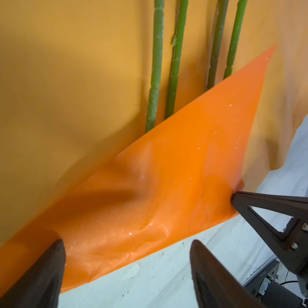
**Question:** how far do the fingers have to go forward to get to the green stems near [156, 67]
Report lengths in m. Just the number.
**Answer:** 0.050

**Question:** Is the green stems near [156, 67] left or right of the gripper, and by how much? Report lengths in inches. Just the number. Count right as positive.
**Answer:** 0.7

